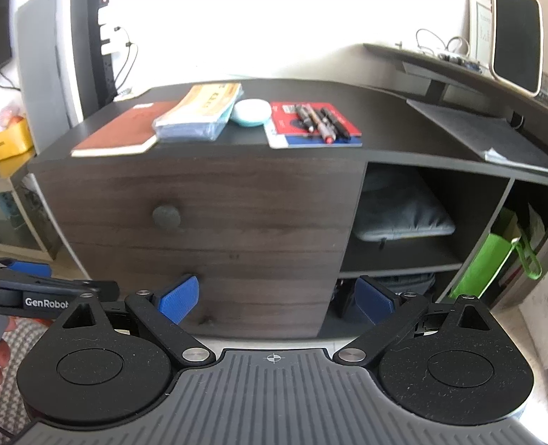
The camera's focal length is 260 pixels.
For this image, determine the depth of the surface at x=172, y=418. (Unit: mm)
38mm.
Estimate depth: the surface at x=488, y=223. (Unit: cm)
41.1cm.
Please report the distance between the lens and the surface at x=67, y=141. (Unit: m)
0.363m.
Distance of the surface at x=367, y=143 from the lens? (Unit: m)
0.319m.
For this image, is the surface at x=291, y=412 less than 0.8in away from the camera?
No.
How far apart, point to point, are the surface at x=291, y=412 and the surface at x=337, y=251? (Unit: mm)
400mm.
